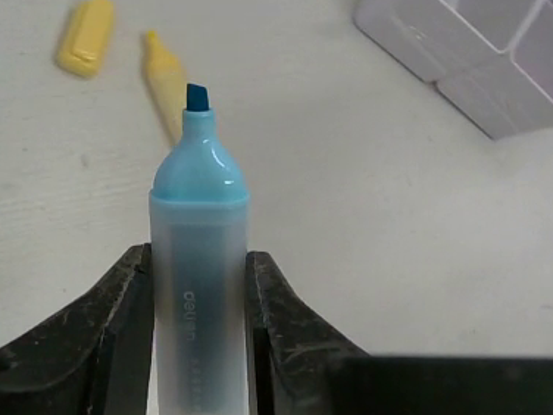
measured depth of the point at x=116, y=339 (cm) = 8.9
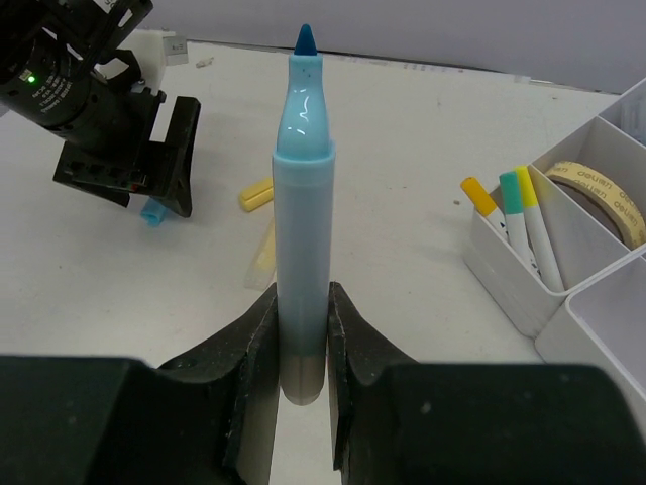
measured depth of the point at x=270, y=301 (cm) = 12.0
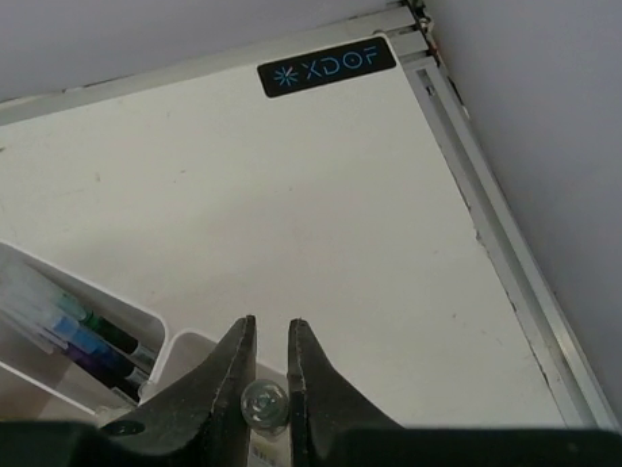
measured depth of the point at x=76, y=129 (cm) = 41.1
